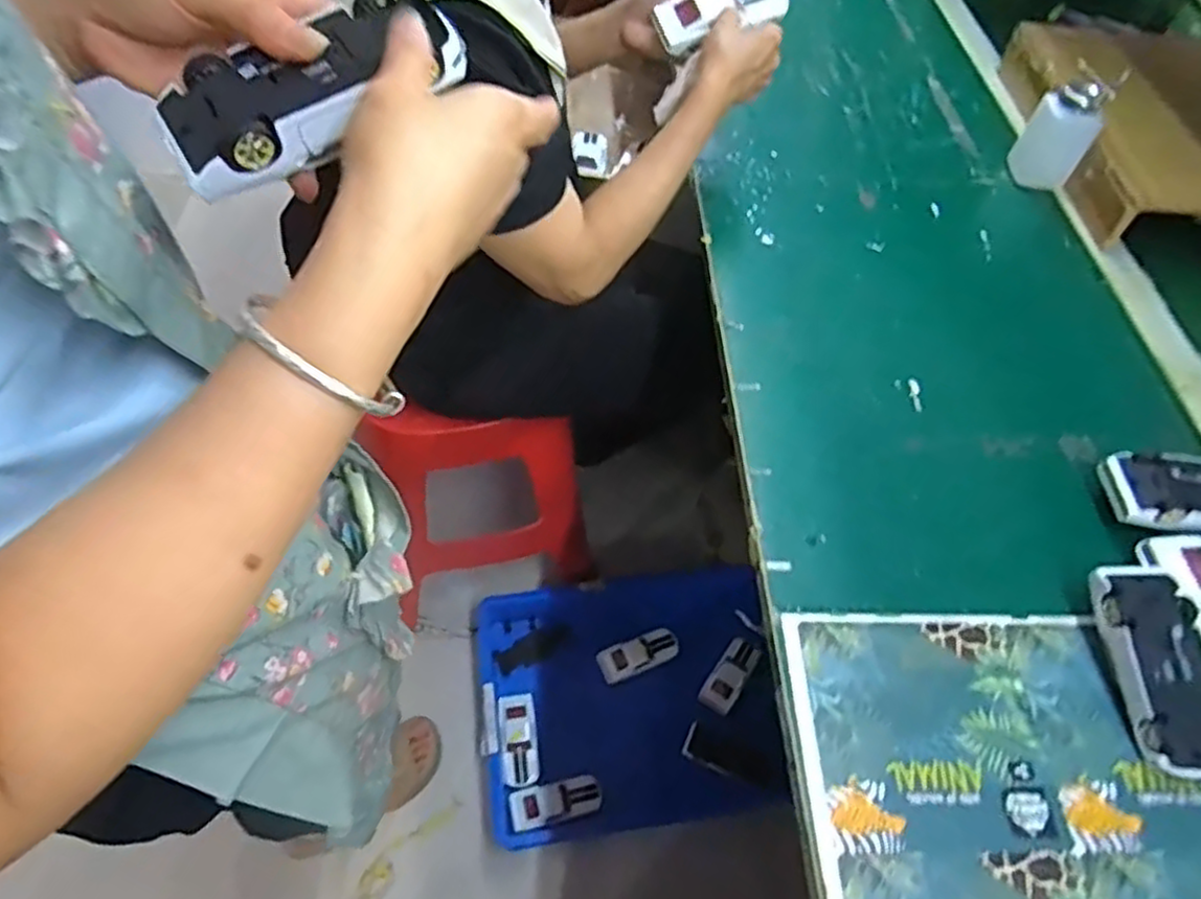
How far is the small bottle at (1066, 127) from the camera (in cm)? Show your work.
Opposite edges: (1092, 78), (1025, 188)
Actual size ~ 13.8 cm
Size in pixels = sqrt((1092 - 1025)**2 + (188 - 78)**2) = 129 px
Focal length ~ 740 px
Distance = focal length * actual size / size in pixels = 740 * 13.8 / 129 = 79.2 cm
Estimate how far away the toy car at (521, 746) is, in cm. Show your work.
Opposite edges: (515, 695), (521, 788)
Actual size ~ 14.4 cm
Size in pixels = sqrt((521 - 515)**2 + (788 - 695)**2) = 93 px
Distance = focal length * actual size / size in pixels = 740 * 14.4 / 93 = 114.6 cm
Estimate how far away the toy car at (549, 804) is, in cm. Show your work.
Opposite edges: (509, 814), (602, 791)
Actual size ~ 13.9 cm
Size in pixels = sqrt((602 - 509)**2 + (814 - 791)**2) = 96 px
Distance = focal length * actual size / size in pixels = 740 * 13.9 / 96 = 107.1 cm
